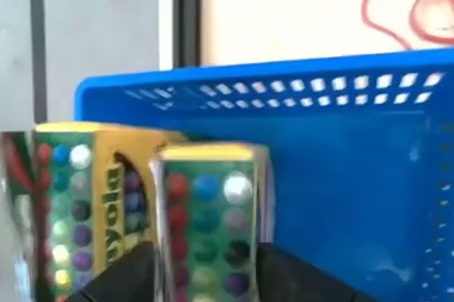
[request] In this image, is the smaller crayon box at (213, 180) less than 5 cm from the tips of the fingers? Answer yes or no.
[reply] yes
